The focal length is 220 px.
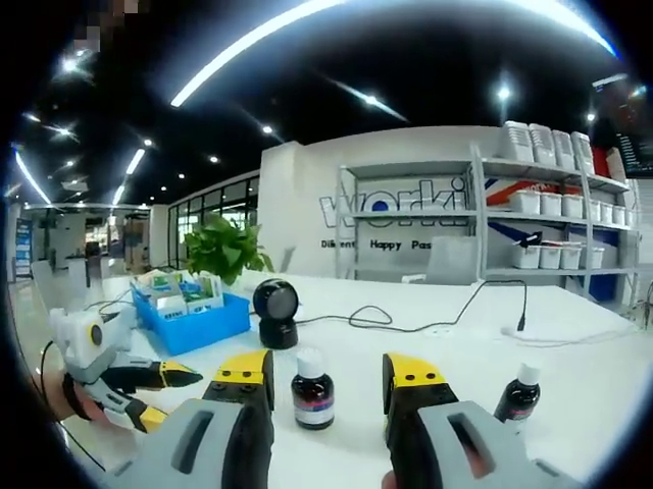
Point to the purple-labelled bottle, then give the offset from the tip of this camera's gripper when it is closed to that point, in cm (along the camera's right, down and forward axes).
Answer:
(312, 389), offset (-3.4, 8.5, 5.8)

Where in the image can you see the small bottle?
[518,392]

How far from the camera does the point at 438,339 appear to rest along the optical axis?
15.83 inches

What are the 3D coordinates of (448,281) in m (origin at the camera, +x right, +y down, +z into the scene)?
(0.911, 0.246, 1.563)

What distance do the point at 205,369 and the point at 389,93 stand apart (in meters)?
2.85

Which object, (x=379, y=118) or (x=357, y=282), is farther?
(x=379, y=118)

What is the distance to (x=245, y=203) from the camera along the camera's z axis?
14.512ft

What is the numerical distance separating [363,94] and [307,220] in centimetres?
197.7

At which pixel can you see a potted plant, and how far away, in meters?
(224, 251), 0.646 meters

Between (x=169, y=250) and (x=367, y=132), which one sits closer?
(x=367, y=132)

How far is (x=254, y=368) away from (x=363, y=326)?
463 millimetres

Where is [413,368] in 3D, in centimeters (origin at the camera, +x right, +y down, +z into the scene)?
(3.5, 5.2, 8.1)

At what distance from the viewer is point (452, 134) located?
7.269ft

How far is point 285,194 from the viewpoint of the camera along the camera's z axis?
3120 mm

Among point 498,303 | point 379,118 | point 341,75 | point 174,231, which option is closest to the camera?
point 498,303

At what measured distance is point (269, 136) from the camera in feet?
10.14

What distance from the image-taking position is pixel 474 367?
0.897 feet

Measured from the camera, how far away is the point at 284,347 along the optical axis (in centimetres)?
38.9

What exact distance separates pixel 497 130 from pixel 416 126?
3.836 ft

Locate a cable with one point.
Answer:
(408, 329)

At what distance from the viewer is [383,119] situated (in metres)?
2.57
